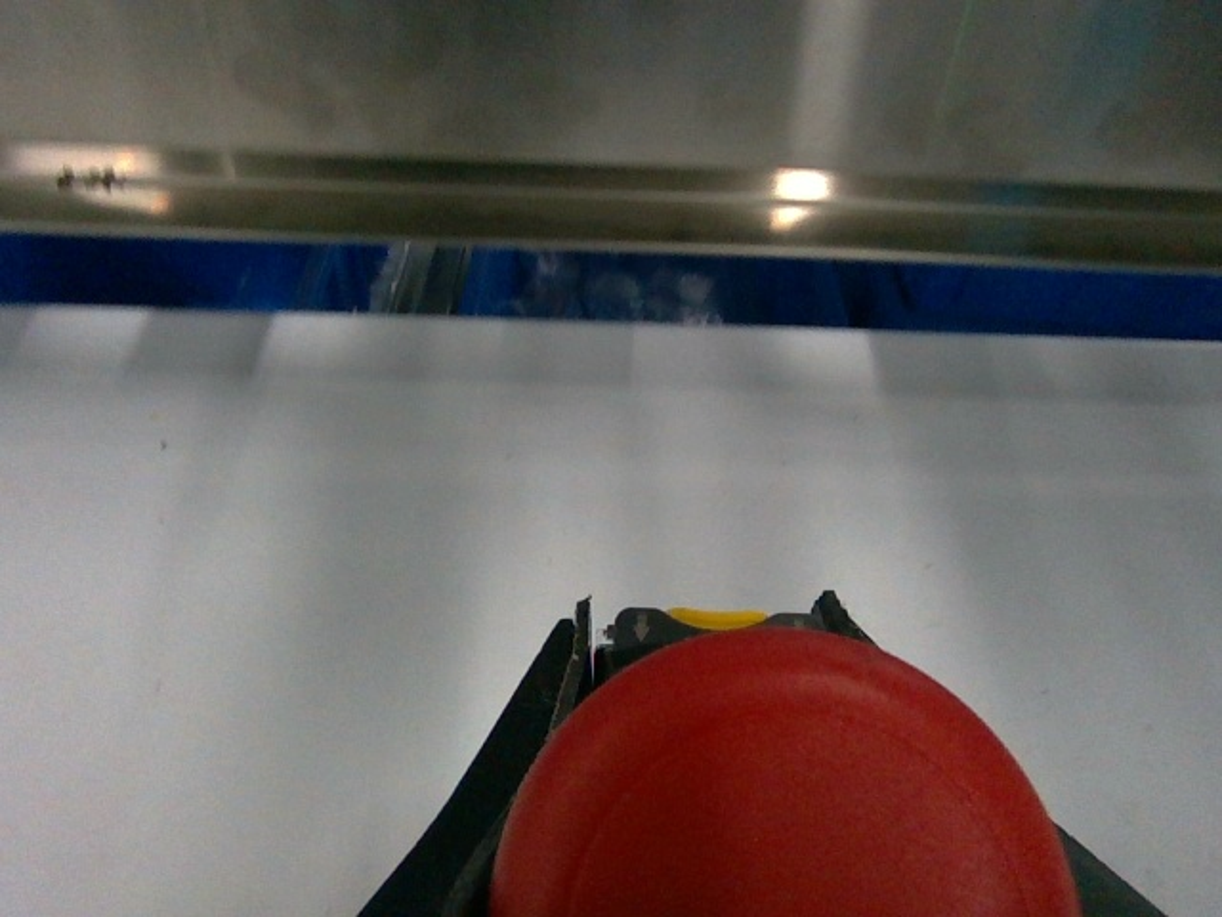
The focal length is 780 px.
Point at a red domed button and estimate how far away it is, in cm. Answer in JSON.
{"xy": [783, 784], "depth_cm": 6.0}
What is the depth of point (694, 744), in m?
0.061
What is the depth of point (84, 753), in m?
0.240
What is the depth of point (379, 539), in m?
0.283
